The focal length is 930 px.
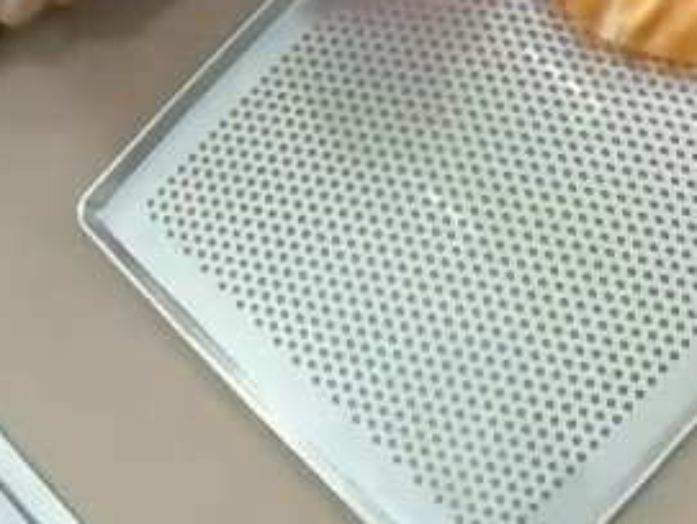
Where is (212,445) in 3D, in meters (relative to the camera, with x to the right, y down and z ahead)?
(-0.069, 0.092, 0.462)

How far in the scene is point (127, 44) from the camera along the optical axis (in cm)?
51.7

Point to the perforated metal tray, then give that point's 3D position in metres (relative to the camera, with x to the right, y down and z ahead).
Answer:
(479, 273), at (0.063, 0.005, 0.448)

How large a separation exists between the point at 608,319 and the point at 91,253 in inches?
10.77

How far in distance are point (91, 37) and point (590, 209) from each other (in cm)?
29.9

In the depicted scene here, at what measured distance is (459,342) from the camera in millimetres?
443

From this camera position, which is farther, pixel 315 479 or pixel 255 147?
pixel 255 147

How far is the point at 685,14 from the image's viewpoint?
16.32 inches

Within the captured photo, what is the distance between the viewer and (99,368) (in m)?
0.48

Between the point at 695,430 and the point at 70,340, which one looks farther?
the point at 70,340

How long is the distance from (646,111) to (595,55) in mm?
40

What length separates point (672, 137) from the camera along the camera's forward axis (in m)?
0.44

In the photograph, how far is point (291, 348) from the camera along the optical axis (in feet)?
1.52

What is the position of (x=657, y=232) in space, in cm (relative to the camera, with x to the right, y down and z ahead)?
(14.8, -1.5, 43.3)

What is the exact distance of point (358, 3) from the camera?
49.0 centimetres

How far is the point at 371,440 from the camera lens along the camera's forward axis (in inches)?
17.46

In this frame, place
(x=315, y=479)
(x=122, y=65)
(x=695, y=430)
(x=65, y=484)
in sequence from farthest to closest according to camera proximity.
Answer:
(x=122, y=65) → (x=65, y=484) → (x=315, y=479) → (x=695, y=430)

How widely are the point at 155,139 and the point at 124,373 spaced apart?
0.414ft
